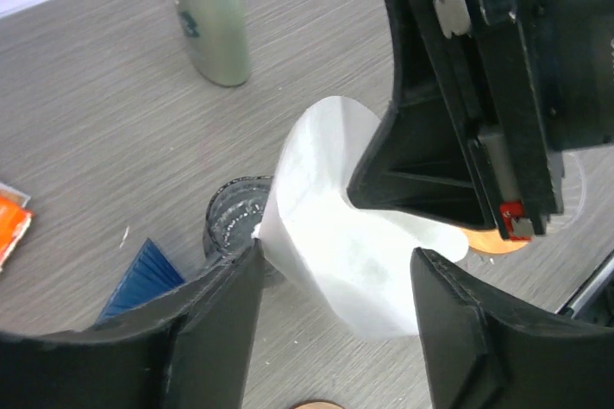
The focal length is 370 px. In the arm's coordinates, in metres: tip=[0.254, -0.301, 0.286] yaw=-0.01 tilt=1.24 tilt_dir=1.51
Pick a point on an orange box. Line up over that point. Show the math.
Orange box: pixel (4, 217)
Spot straight below the gripper: (329, 271)
Gap right in the picture ≈ -0.292 m
Gap up in the picture ≈ 0.082 m
Picture right, in the arm's axes = (cos(yaw), sin(yaw)) = (cos(-0.01), sin(-0.01)) = (1.000, -0.010)
Picture up, in the arm's axes = (-sin(yaw), cos(yaw)) = (0.010, 1.000)
Move = gap right × picture right + gap up × picture up = -0.292 × (1.000, -0.010) + 0.082 × (0.010, 1.000) = (-0.291, 0.085) m
Target = tip + move = (0.254, -0.301) + (-0.291, 0.085) = (-0.037, -0.216) m
Length of the move = √((-0.291)² + 0.085²) = 0.303 m
Lined up before moving (within 0.02 m)? 0.303 ≥ 0.02, so no
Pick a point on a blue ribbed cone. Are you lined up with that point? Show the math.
Blue ribbed cone: pixel (152, 278)
Spot straight below the gripper: (329, 271)
Gap right in the picture ≈ -0.143 m
Gap up in the picture ≈ 0.026 m
Picture right, in the arm's axes = (cos(yaw), sin(yaw)) = (cos(-0.01), sin(-0.01)) = (1.000, -0.010)
Picture up, in the arm's axes = (-sin(yaw), cos(yaw)) = (0.010, 1.000)
Move = gap right × picture right + gap up × picture up = -0.143 × (1.000, -0.010) + 0.026 × (0.010, 1.000) = (-0.143, 0.027) m
Target = tip + move = (0.254, -0.301) + (-0.143, 0.027) = (0.111, -0.274) m
Length of the move = √((-0.143)² + 0.027²) = 0.146 m
Lined up (within 0.02 m)? 0.146 ≥ 0.02, so no
